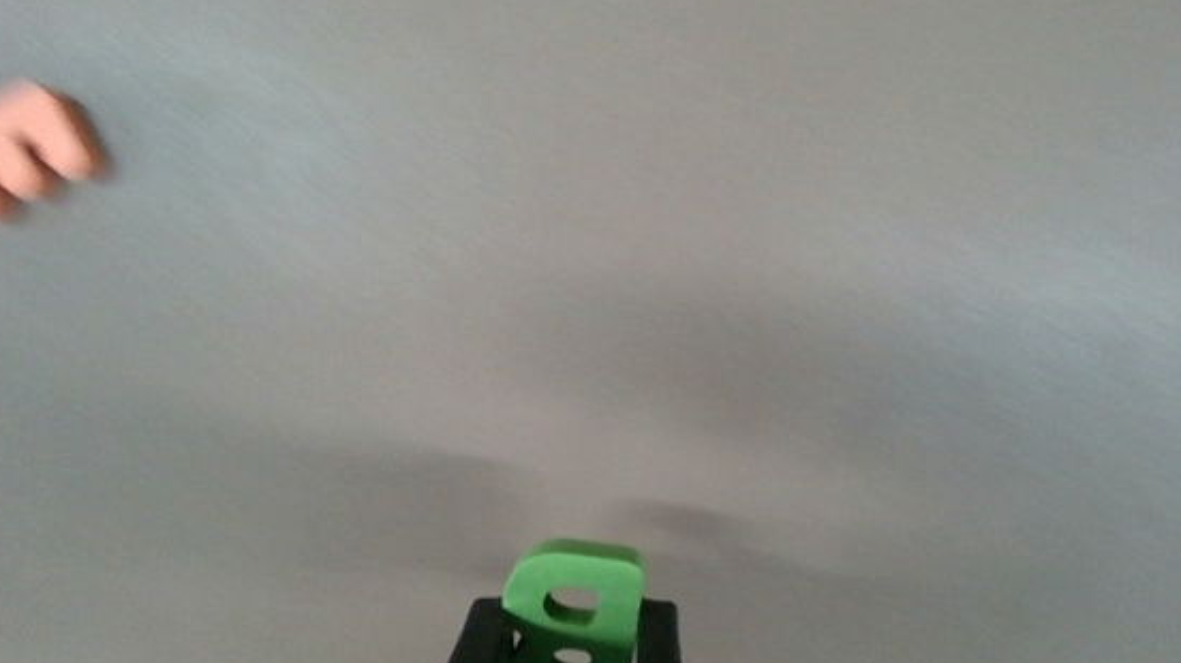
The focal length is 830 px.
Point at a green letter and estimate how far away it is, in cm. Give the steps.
Pixel: (574, 625)
Edge pixels: (509, 618), (636, 637)
Apparent span = sqrt((636 - 509)**2 + (637 - 618)**2) = 128 px
Real span ~ 2.2 cm
Depth = focal length * real span / apparent span = 830 * 2.2 / 128 = 14.3 cm
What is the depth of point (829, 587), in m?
0.212
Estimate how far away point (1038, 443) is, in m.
0.209
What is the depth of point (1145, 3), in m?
0.198
